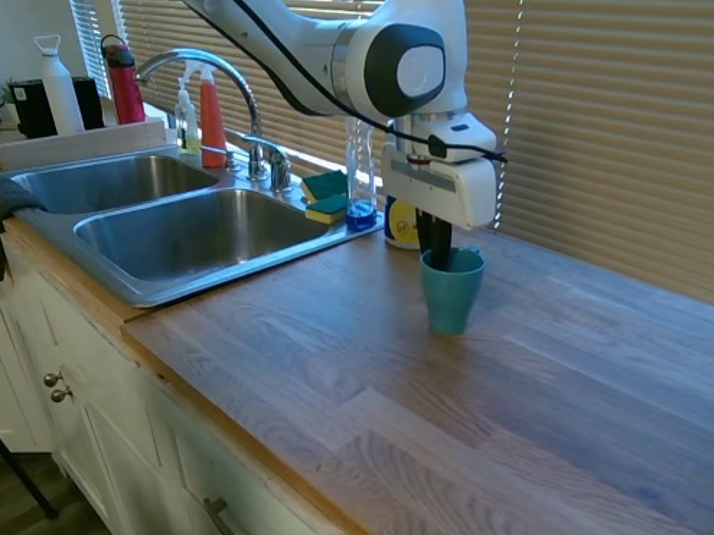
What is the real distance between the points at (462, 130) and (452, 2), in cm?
12.4
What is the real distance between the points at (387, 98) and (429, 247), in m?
0.241
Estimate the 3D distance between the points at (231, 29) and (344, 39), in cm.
10.5
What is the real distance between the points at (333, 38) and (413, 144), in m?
0.144
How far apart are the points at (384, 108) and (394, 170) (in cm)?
19.2
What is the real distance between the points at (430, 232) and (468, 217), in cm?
10.3
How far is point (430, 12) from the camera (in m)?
0.561
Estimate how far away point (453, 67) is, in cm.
60.1
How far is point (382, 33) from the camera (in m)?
0.522
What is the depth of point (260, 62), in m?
0.585
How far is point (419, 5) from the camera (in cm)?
55.4
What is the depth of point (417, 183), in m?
0.703
